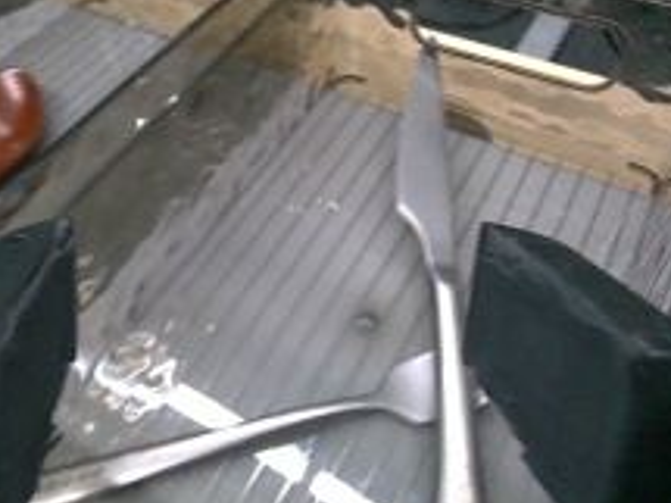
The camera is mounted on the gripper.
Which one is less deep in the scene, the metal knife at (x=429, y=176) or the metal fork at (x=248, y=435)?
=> metal fork
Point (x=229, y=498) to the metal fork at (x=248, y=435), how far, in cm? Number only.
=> 2.0
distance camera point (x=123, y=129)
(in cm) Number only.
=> 21.7
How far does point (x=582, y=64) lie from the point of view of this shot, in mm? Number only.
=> 290
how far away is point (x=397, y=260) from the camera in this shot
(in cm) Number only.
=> 27.5
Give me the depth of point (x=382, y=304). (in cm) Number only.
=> 26.3
